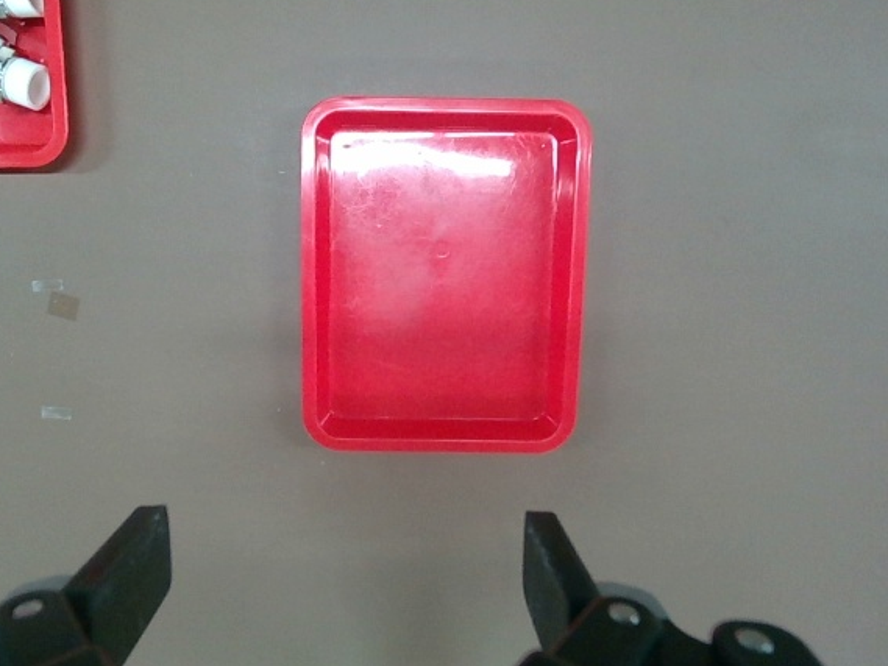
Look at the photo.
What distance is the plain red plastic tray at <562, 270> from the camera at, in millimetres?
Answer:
579 millimetres
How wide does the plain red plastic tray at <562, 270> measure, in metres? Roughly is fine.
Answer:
0.26 metres
